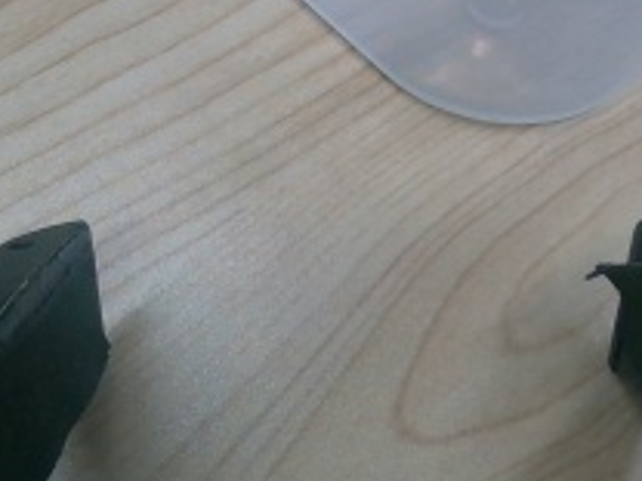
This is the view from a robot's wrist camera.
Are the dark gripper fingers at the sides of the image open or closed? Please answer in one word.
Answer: Open
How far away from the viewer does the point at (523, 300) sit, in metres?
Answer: approximately 0.111 m
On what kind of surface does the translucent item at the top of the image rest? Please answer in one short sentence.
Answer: The translucent item rests on a light surface with a wood-grain pattern.
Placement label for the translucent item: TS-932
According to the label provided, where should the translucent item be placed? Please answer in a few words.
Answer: At location TS-932.
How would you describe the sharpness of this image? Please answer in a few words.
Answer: Soft and slightly blurry.
